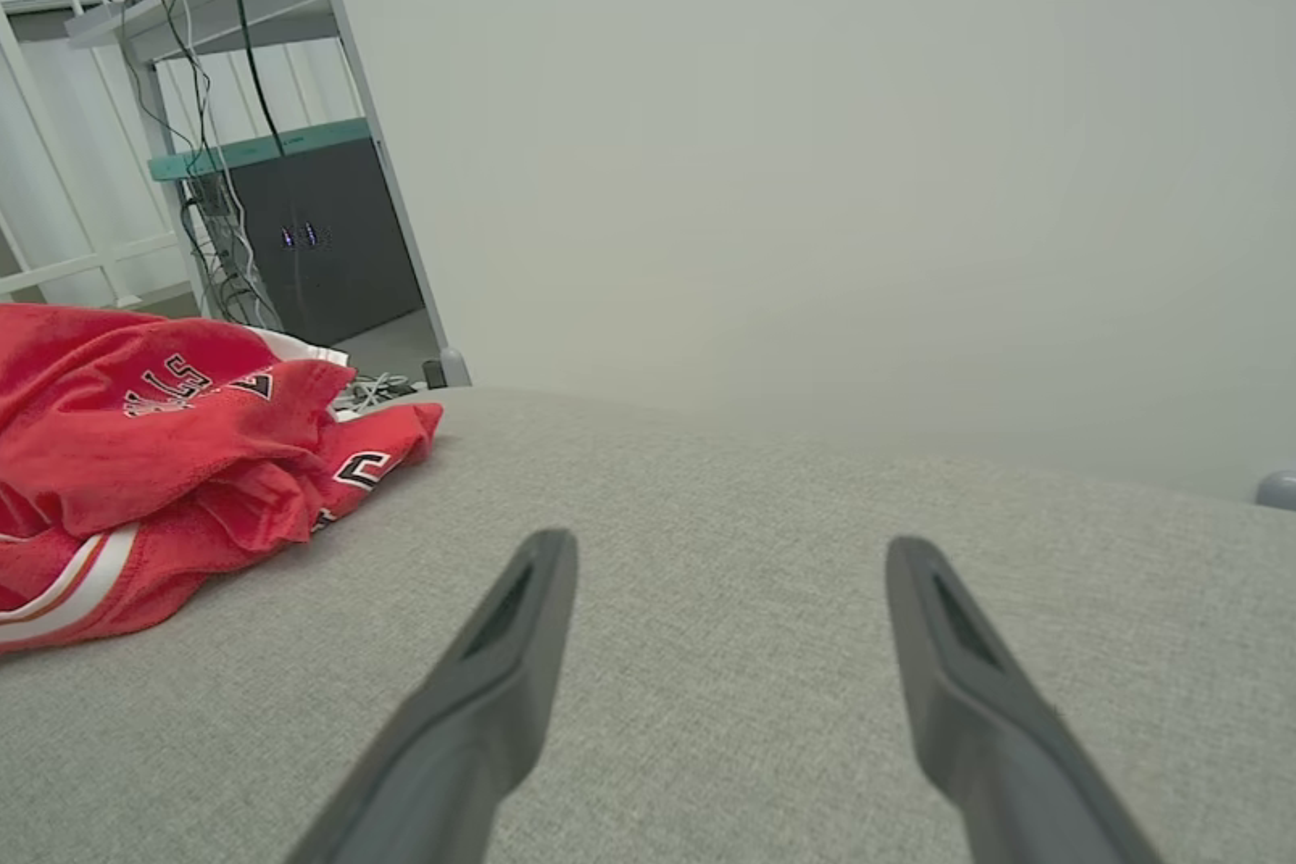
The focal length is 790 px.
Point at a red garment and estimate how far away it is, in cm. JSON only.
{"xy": [124, 452], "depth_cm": 31.2}
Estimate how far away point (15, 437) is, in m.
0.309
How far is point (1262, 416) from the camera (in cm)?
53.3
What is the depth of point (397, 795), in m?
0.066
